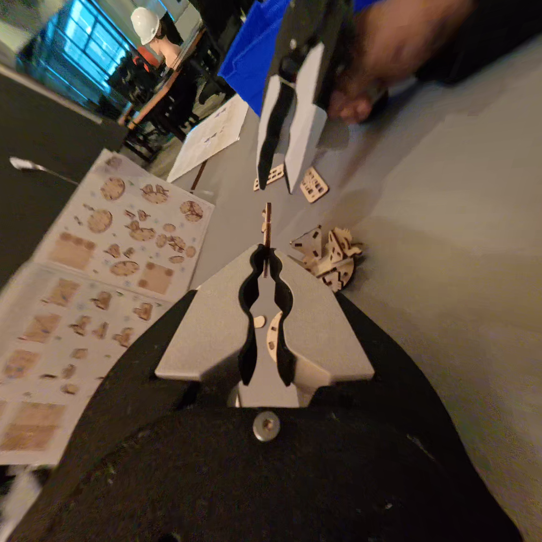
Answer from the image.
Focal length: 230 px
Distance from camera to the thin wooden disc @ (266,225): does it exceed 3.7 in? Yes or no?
Yes
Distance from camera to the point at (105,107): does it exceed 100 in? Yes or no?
Yes
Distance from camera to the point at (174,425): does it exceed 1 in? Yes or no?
Yes
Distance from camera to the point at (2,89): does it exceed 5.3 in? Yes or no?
Yes
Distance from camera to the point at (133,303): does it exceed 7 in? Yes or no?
Yes
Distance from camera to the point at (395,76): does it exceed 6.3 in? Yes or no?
Yes
